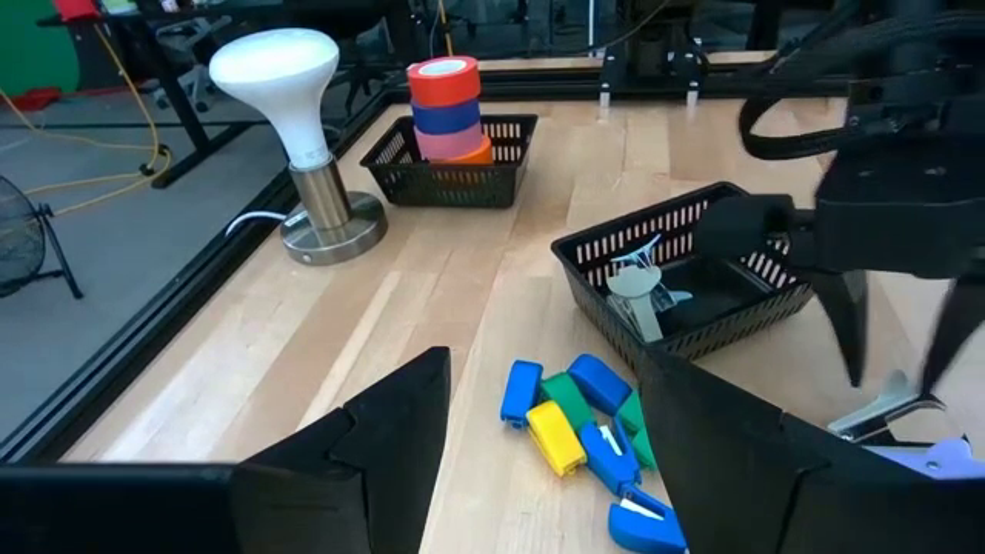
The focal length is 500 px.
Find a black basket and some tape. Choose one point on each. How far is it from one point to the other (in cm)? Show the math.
Black basket: pixel (764, 299), depth ~ 30.0 cm
Tape: pixel (442, 77), depth ~ 42.7 cm
Offset in the image plane ~ 28.0 cm
Depth offset = 42.7 - 30.0 = 12.7 cm
Straight-line distance = sqrt(offset in the image plane**2 + depth offset**2) = sqrt(28.0**2 + 12.7**2) = 30.7 cm
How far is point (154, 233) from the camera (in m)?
2.362
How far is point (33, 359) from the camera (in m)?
1.771
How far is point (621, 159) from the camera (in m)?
0.545
